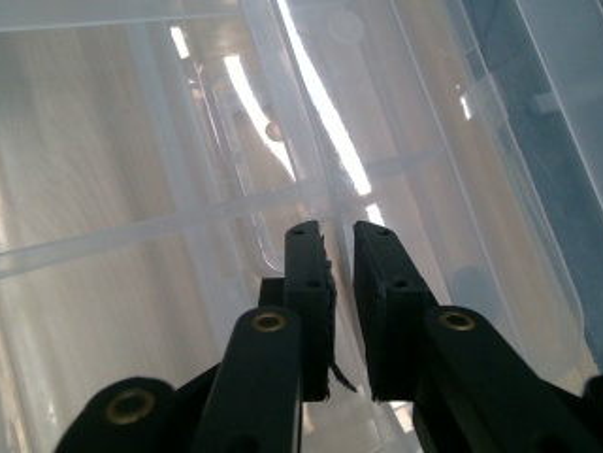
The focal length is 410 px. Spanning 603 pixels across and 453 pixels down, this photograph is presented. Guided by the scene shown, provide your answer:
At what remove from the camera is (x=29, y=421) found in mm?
203

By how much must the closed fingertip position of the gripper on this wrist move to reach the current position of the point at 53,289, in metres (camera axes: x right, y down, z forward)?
(-0.142, 0.028, 0.107)

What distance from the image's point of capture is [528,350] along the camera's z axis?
28.4cm

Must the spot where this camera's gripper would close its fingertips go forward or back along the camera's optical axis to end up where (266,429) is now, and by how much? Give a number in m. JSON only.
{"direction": "back", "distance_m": 0.061}

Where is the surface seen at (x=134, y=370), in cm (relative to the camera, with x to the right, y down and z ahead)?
(-8.9, 7.7, 21.9)

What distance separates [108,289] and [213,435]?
20.0cm

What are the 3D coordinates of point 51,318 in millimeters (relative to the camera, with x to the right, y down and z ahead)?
(-132, 48, 216)

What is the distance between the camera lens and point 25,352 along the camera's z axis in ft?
0.687

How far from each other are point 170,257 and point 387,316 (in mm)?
181

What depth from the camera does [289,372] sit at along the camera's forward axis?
0.201 ft

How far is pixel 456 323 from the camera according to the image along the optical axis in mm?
75

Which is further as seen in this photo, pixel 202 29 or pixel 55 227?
pixel 202 29

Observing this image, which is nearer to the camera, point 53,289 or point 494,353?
point 494,353

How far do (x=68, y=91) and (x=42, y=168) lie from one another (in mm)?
49

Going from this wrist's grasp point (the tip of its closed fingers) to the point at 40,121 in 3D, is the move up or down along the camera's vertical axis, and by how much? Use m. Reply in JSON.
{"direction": "up", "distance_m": 0.067}

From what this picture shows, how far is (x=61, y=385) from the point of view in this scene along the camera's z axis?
21.0 centimetres

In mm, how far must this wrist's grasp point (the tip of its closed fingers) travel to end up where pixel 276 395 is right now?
59

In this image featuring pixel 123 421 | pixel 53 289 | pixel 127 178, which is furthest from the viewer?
pixel 127 178

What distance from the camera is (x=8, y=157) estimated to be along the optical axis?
8.94 inches

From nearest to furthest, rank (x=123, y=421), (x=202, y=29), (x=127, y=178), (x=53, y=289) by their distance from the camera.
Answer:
(x=123, y=421) < (x=53, y=289) < (x=127, y=178) < (x=202, y=29)

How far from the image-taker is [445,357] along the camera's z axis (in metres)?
0.064

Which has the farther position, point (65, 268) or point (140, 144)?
point (140, 144)

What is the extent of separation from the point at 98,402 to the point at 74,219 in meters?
0.200

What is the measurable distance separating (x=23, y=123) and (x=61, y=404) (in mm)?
156

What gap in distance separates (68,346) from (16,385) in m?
0.029

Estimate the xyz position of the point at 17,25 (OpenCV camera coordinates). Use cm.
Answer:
(-16.7, -11.9, 24.0)

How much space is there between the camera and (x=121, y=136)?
244 millimetres
